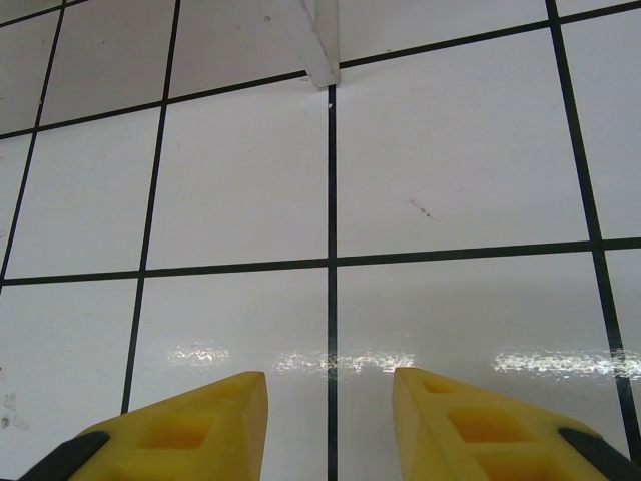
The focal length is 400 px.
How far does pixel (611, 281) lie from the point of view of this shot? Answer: Roughly 138 mm.
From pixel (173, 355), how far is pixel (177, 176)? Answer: Roughly 91 mm.
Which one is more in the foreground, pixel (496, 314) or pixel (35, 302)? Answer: Pixel (496, 314).
